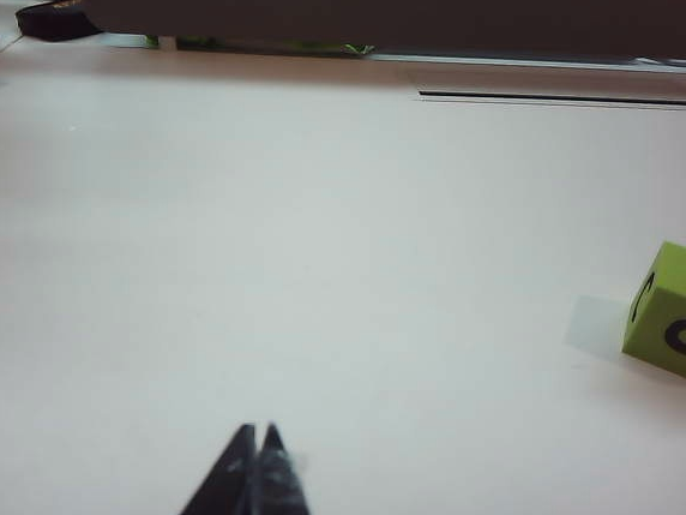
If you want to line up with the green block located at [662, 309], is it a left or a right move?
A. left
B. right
B
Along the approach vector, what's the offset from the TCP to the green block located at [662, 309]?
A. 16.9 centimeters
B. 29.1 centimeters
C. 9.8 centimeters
A
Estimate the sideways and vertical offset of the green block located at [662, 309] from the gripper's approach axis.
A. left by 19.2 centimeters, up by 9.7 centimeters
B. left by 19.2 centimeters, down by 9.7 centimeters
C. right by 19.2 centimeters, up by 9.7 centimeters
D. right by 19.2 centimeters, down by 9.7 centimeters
D
